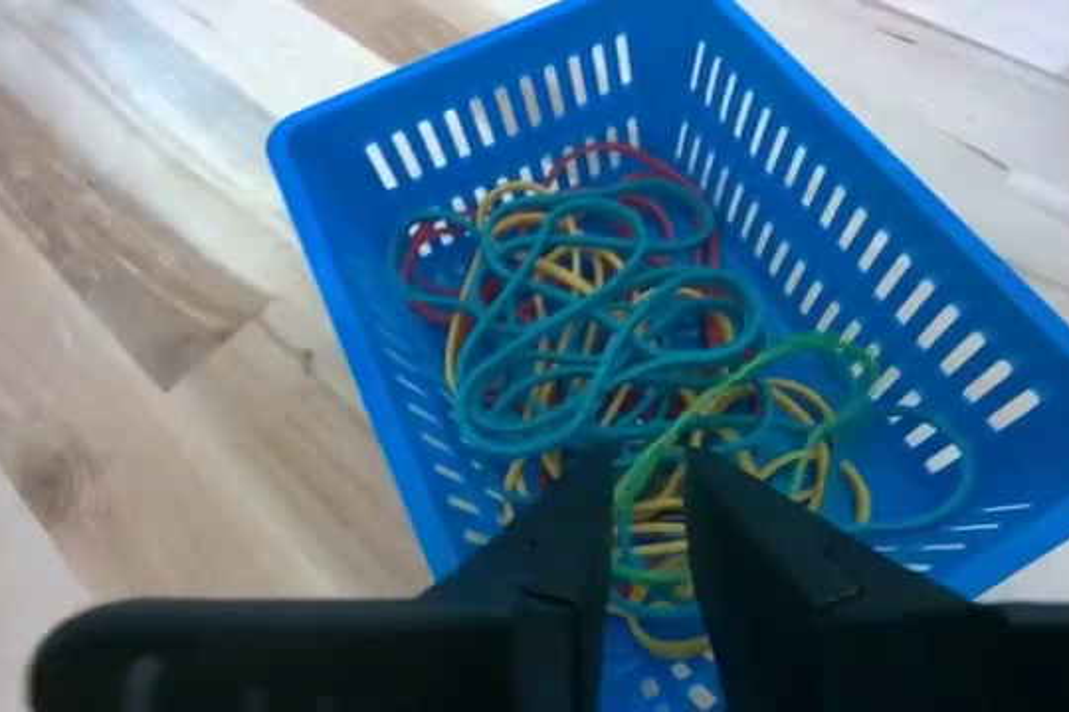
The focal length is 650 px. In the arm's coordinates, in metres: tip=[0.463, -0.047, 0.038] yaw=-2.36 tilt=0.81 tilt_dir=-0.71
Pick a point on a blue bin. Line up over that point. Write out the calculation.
Blue bin: pixel (359, 143)
Where the gripper would land: (650, 519)
Offset right in the picture ~ -0.067 m
Offset up in the picture ~ 0.084 m
Picture right, in the arm's axes = (cos(yaw), sin(yaw)) = (cos(-2.36), sin(-2.36)) = (-0.710, -0.704)
Picture up, in the arm's axes = (-sin(yaw), cos(yaw)) = (0.704, -0.710)
Move = offset right * picture right + offset up * picture up = -0.067 * (-0.710, -0.704) + 0.084 * (0.704, -0.710) = (0.107, -0.012) m
Goal = tip + move = (0.463, -0.047) + (0.107, -0.012) = (0.570, -0.059) m
Distance to move = sqrt(0.107**2 + (-0.012)**2) = 0.108 m
Already lined up (within 0.02 m)? 0.108 >= 0.02, so no
